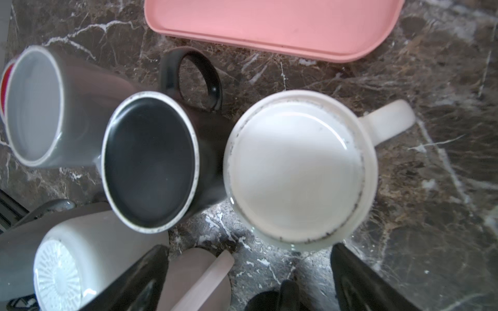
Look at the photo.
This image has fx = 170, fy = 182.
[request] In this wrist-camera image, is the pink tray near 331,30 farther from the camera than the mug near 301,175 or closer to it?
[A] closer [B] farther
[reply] B
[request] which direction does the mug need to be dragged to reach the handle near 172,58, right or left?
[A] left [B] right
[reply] A
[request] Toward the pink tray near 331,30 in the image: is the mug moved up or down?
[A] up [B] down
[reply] A
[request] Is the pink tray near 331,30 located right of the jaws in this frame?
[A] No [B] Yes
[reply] B
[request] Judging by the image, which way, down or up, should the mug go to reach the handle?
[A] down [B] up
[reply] B
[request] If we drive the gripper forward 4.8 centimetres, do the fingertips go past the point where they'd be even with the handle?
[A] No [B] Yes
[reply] A
